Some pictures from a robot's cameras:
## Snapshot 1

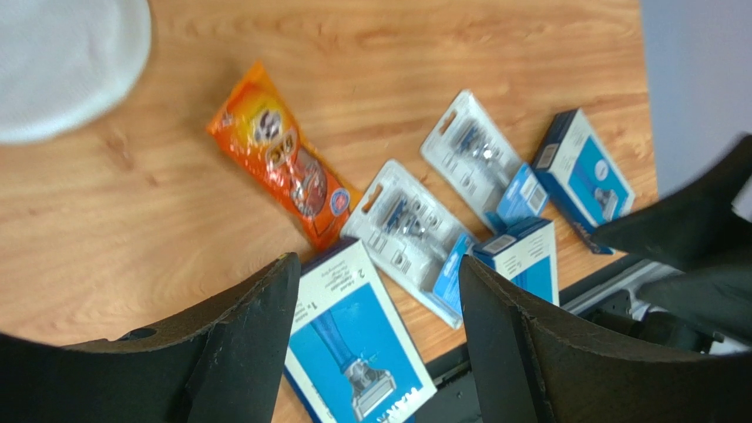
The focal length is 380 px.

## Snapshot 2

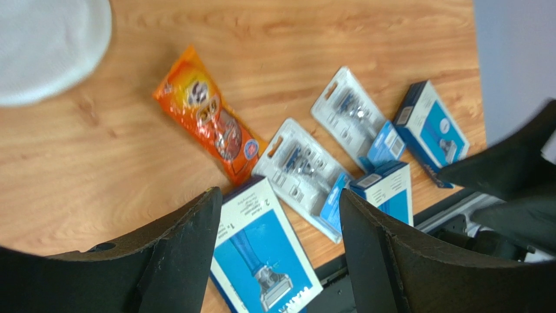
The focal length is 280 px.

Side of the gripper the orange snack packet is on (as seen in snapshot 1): left
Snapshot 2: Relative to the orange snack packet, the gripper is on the right.
